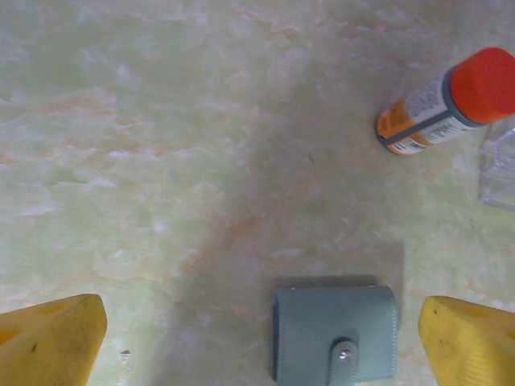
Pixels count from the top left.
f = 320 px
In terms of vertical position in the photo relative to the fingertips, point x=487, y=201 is further up.
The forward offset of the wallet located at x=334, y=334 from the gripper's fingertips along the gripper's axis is 94 millimeters.
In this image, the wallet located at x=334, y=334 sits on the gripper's right.
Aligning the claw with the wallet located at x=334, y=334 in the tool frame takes 58 millimeters right and 146 millimeters down.
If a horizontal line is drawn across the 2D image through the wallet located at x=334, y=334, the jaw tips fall above it.
